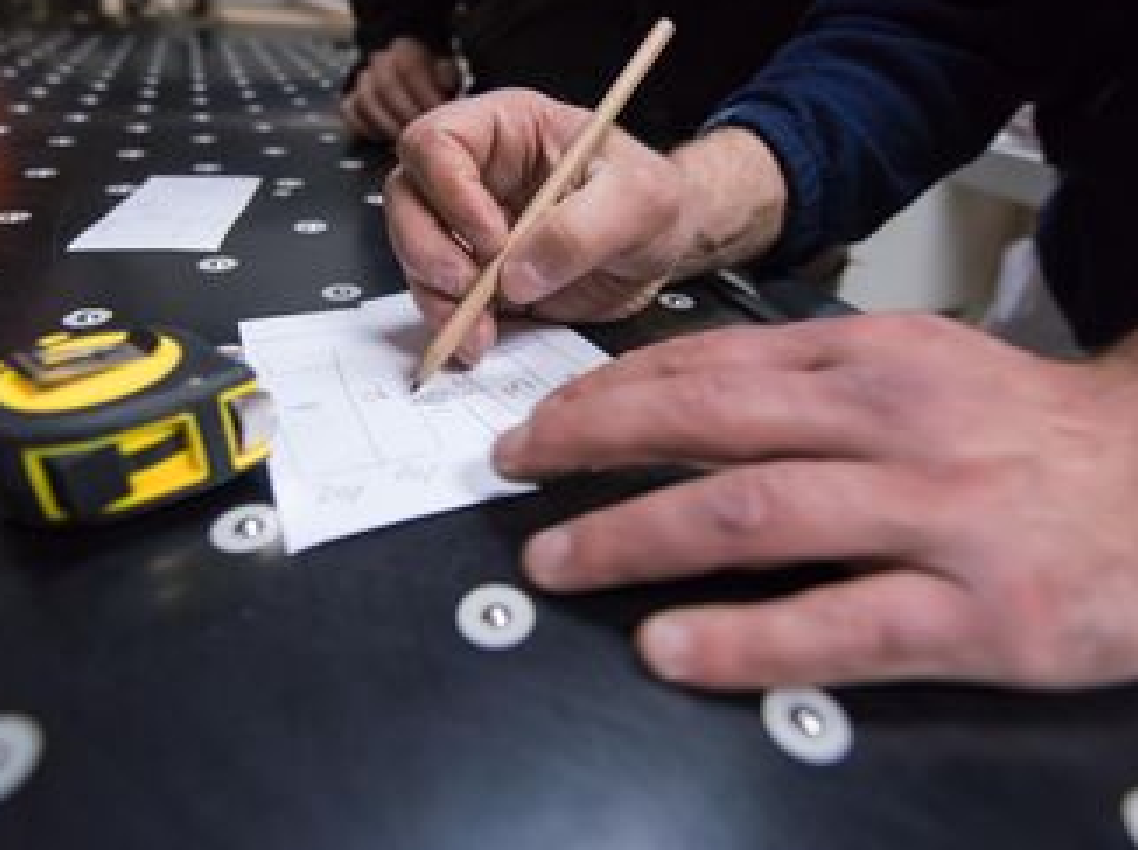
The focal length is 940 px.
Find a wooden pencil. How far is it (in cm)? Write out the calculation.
Location: (544, 201)
Endpoints: (411, 390), (670, 22)
Size in the image = sqrt((670 - 411)^2 + (390 - 22)^2) = 450 px
Real size ≈ 15.7 cm
Distance from the camera = focal length * real size / size in the image = 940 * 15.7 / 450 = 32.8 cm
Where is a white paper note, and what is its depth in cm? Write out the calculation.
Location: (386, 425)
Endpoints: (278, 438), (607, 358)
Size in the image = sqrt((607 - 278)^2 + (438 - 358)^2) = 339 px
Real size ≈ 10.4 cm
Distance from the camera = focal length * real size / size in the image = 940 * 10.4 / 339 = 28.8 cm
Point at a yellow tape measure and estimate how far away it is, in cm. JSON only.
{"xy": [113, 425], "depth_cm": 21.6}
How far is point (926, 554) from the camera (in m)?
0.210
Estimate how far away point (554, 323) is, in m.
0.364
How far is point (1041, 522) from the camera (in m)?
0.211
